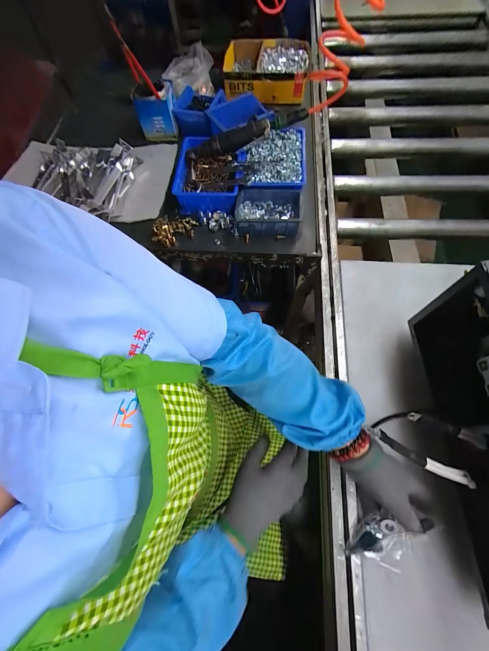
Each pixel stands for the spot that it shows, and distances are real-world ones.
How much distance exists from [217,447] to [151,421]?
281mm

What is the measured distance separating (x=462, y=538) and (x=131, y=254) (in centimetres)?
56.0

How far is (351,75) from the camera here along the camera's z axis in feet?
3.162

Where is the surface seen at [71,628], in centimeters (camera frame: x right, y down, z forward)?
(-11.5, 20.1, 17.7)

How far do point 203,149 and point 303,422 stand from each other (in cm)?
66.5

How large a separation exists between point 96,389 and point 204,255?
0.462m

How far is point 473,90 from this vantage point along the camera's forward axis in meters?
0.851

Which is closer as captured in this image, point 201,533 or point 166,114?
point 201,533

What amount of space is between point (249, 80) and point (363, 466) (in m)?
0.997

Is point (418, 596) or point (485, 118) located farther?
point (485, 118)

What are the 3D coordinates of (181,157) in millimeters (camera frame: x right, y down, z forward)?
(-152, -404, 644)

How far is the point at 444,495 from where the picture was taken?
38.3 cm

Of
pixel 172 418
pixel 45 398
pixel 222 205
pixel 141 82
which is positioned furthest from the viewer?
pixel 141 82

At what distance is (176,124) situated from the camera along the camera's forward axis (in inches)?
29.76

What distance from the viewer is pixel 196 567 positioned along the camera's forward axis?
30.7 cm

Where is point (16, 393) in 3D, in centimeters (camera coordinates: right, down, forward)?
(-12.5, 3.8, 14.7)

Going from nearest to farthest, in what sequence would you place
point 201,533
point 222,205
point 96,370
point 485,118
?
point 96,370 < point 201,533 < point 222,205 < point 485,118

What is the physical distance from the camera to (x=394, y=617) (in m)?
0.369

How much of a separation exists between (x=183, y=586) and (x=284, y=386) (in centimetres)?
24.6

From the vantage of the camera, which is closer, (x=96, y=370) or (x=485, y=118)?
(x=96, y=370)

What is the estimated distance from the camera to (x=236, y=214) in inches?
22.93

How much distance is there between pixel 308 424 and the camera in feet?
1.105

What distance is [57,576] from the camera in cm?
16.4
